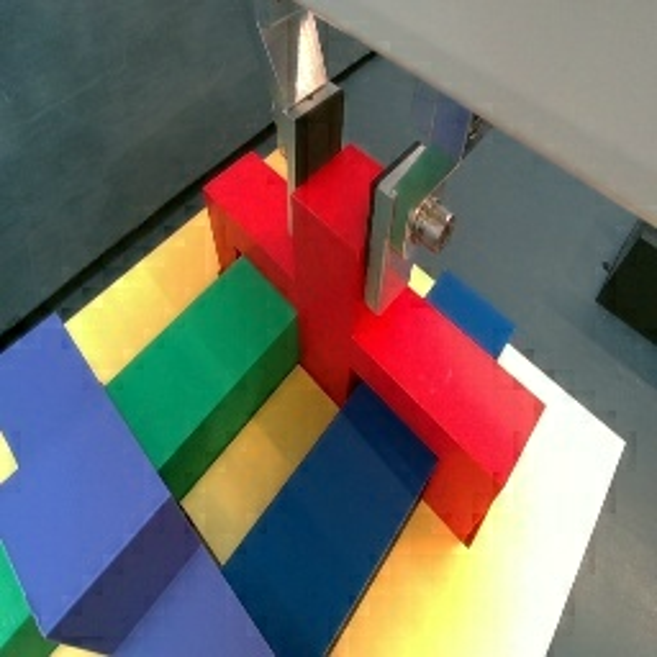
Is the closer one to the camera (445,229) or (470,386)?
(445,229)

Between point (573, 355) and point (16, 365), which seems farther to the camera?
point (573, 355)

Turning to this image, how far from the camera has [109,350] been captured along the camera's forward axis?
0.196 m

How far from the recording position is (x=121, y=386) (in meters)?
0.157

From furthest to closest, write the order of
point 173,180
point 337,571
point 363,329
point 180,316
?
point 173,180
point 180,316
point 363,329
point 337,571

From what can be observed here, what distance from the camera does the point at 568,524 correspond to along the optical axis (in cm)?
16.5

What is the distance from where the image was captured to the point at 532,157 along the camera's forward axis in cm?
35.8

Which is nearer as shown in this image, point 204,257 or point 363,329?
point 363,329

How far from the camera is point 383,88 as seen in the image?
0.400m

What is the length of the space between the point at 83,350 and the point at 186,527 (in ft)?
0.422

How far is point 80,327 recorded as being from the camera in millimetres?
201

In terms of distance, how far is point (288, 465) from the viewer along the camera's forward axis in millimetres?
173

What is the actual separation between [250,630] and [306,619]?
21 mm

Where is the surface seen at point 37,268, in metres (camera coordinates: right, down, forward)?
(-0.188, -0.031, 0.264)

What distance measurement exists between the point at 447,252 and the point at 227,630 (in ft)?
0.832

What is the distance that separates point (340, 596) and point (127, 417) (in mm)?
92

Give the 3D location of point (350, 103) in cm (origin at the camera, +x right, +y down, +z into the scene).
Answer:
(2.8, -16.5, 38.6)

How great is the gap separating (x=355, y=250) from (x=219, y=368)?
70 millimetres

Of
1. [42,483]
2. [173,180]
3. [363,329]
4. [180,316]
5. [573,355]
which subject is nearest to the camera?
[42,483]

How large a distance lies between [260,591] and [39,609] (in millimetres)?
64

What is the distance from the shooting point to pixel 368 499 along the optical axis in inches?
5.48

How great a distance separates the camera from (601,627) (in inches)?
7.72

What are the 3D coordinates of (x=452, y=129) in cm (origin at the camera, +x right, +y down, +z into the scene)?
(3.1, -3.6, 9.4)
